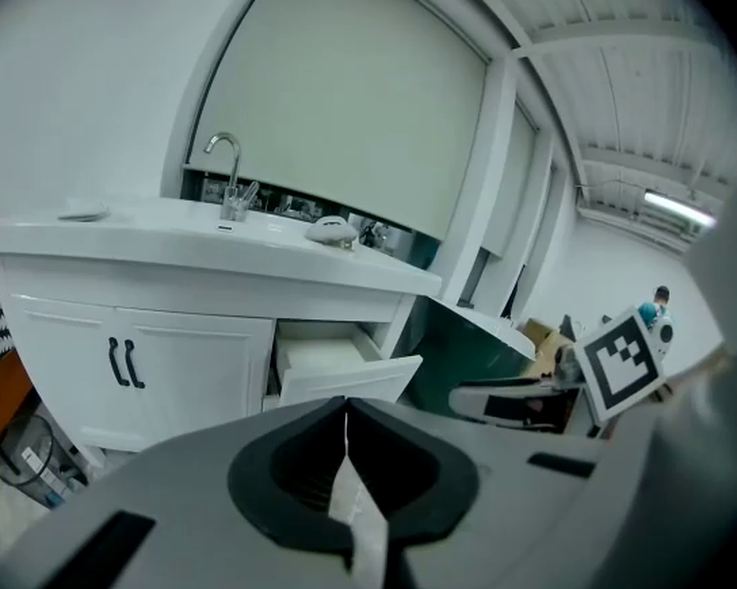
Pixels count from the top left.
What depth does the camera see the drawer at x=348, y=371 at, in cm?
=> 32.8 centimetres
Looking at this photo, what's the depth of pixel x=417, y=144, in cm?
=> 106.2 centimetres
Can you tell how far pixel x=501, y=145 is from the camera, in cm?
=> 119.7 centimetres
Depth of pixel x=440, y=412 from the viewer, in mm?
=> 955 millimetres
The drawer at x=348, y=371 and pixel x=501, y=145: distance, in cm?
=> 181.5 centimetres
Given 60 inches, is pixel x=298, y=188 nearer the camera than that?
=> yes
